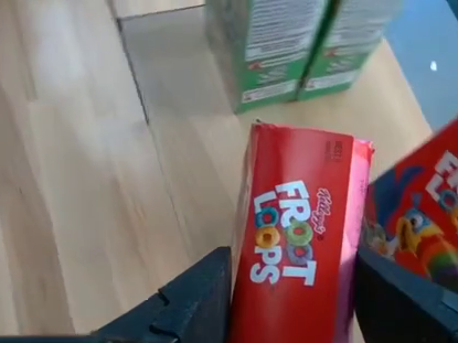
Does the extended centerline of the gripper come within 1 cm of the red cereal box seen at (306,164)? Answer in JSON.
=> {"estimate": false}
